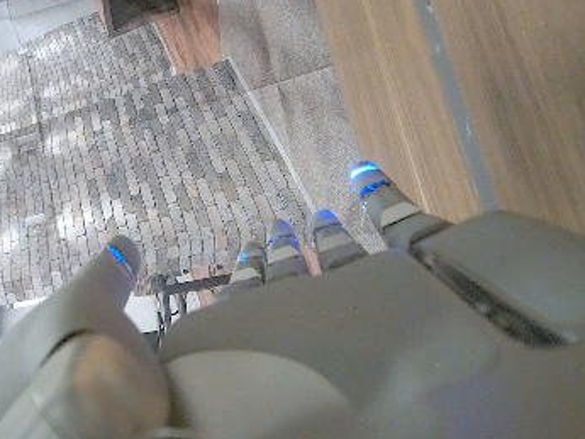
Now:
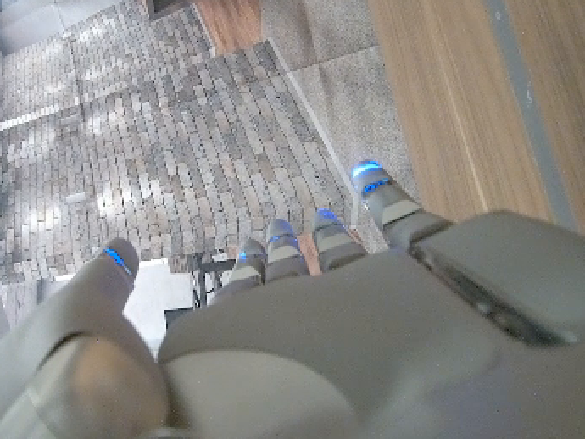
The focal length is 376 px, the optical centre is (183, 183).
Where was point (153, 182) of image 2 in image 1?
[115, 202]
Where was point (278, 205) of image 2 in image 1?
[241, 224]
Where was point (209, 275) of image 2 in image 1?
[173, 297]
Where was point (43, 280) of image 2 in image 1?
[1, 307]
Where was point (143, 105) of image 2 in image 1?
[103, 124]
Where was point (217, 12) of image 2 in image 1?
[177, 31]
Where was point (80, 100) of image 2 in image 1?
[38, 119]
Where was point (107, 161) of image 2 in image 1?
[67, 182]
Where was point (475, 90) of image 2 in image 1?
[420, 117]
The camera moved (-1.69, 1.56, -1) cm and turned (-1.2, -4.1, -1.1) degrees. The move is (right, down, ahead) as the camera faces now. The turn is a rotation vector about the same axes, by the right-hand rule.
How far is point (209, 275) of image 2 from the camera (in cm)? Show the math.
Same point in image 1: (173, 297)
Lens distortion: small, but non-square pixels can throw off triangulation
Depth: about 60.4 cm
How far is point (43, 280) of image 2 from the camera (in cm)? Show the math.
Same point in image 1: (1, 307)
Lens distortion: small, but non-square pixels can throw off triangulation
Depth: about 70.6 cm
